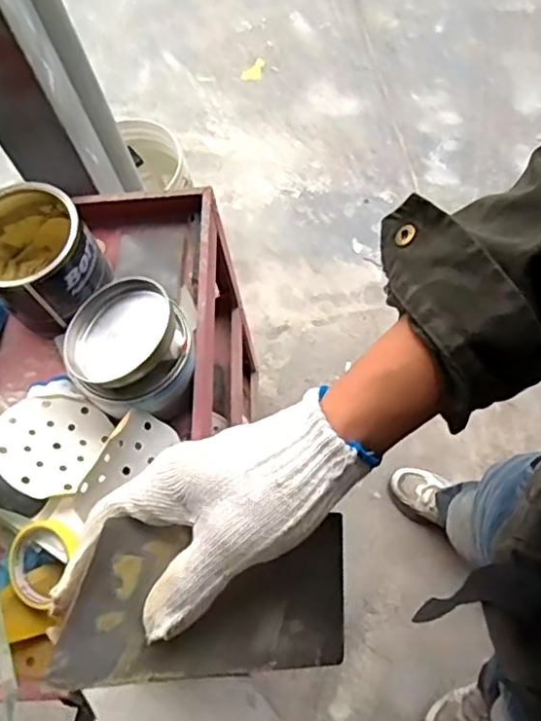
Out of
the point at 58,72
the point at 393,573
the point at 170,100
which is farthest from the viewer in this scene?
the point at 170,100

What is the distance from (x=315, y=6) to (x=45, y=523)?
1963 mm

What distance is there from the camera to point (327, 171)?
5.814ft

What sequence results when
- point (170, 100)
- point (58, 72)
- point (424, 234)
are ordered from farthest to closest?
point (170, 100)
point (58, 72)
point (424, 234)

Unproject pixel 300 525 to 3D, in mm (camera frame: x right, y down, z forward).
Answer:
(14, 74, 296)

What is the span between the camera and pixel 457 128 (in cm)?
178.8

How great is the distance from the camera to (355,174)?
5.783ft

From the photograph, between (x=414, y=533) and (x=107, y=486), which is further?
(x=414, y=533)

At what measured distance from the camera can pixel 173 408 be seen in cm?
78.2

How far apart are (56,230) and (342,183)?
1037 millimetres

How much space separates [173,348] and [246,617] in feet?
1.491

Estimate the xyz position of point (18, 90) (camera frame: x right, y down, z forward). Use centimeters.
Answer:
(-30.7, -33.1, 75.3)

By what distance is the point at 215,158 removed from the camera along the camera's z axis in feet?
6.114

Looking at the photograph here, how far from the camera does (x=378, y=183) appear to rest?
1746mm

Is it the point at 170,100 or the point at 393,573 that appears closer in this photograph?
the point at 393,573

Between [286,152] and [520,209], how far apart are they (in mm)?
1583

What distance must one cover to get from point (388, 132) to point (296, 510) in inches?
67.43

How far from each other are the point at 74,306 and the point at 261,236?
0.944 m

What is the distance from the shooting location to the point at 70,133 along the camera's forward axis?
849 mm

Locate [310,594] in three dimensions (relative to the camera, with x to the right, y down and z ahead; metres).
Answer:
(0.021, 0.119, 0.338)

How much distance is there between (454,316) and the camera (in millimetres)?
317

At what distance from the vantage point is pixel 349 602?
133.3 centimetres

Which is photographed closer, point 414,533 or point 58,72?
point 58,72
